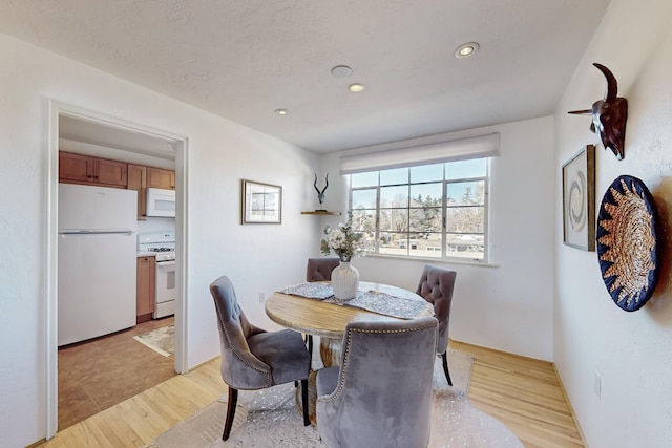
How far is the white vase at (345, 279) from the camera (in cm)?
208.8
